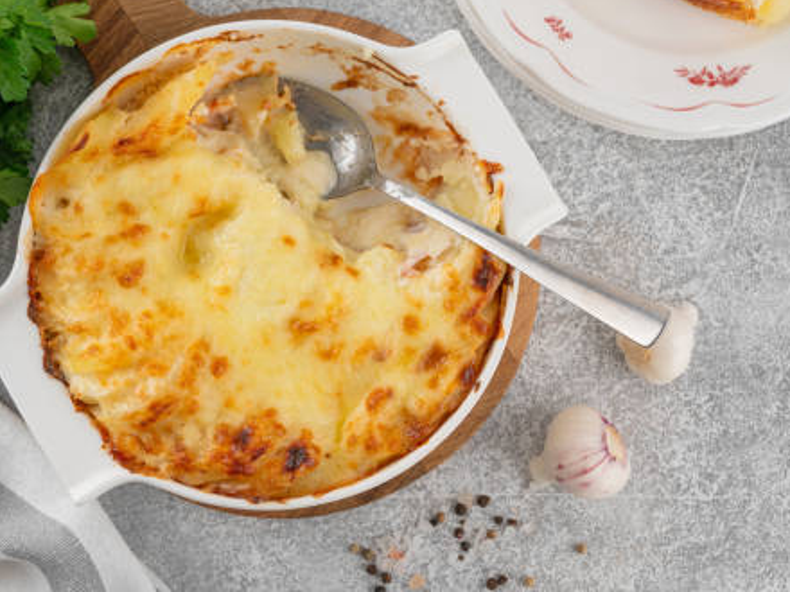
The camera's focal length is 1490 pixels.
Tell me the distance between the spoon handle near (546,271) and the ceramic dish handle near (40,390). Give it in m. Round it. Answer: 0.26m
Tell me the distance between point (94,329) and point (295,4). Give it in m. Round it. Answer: 0.25m
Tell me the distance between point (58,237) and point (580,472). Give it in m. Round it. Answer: 0.34m
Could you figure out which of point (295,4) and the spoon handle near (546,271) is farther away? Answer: point (295,4)
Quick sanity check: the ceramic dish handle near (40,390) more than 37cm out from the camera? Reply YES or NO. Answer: YES
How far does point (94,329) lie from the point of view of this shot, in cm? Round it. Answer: 73cm
